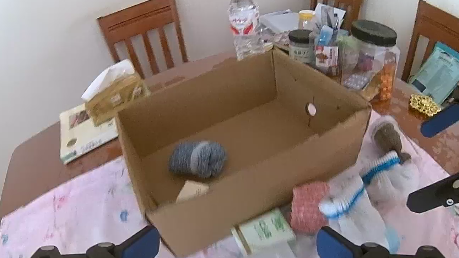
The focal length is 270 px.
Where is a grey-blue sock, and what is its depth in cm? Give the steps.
Pixel: (202, 159)
Endpoints: (171, 154), (224, 162)
Apparent size = sqrt((224 - 171)^2 + (162 - 154)^2) = 54 px
Real size: about 8.0 cm
Distance = focal length * real size / apparent size = 270 * 8.0 / 54 = 40.0 cm
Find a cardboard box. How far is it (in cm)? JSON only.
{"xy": [250, 104], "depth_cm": 48.2}
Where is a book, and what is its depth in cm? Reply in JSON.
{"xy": [80, 137], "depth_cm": 48.6}
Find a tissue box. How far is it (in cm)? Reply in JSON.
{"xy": [127, 88], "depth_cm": 49.2}
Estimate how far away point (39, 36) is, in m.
0.871
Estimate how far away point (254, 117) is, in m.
0.472
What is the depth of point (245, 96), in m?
0.465
